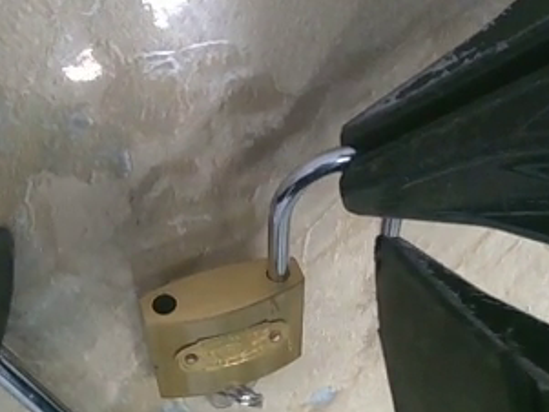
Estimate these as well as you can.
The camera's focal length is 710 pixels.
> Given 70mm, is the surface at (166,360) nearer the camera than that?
No.
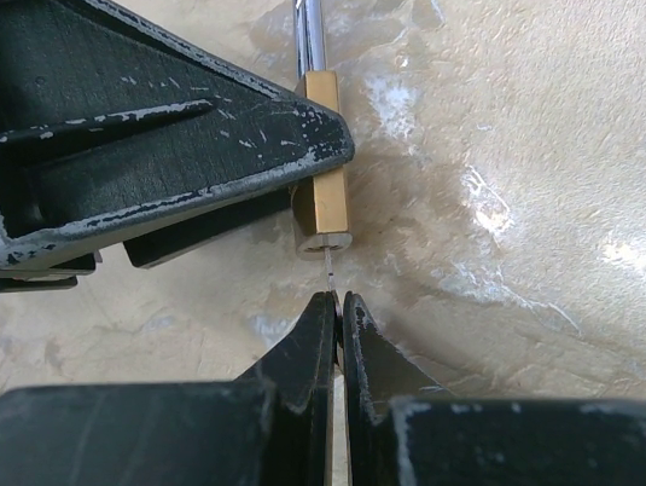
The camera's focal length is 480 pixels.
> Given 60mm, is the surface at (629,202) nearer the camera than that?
No.
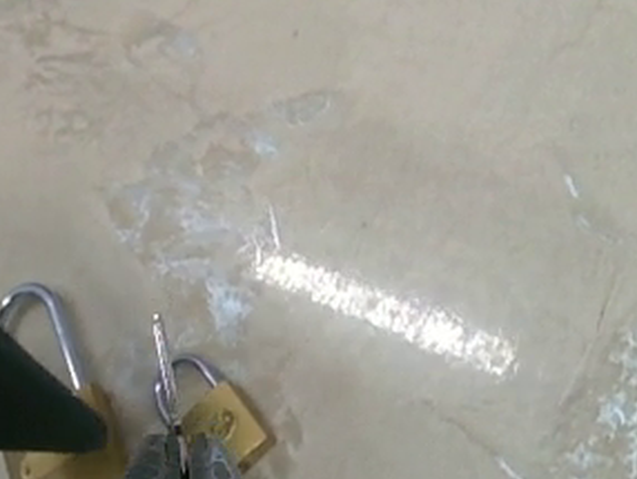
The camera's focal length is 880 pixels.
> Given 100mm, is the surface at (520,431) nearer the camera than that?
No.
